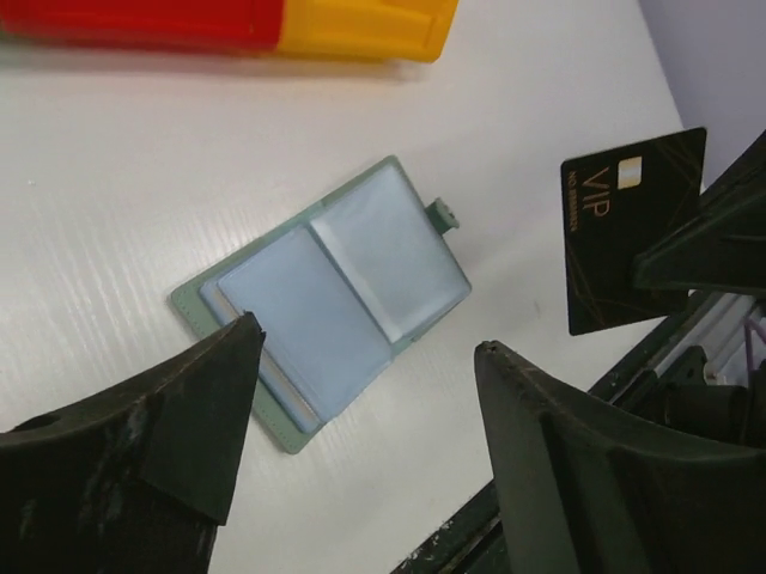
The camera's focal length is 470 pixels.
Check whether the black card located at <631, 194> sits less than 5cm away from the jaw tips. (Y/N) Answer: N
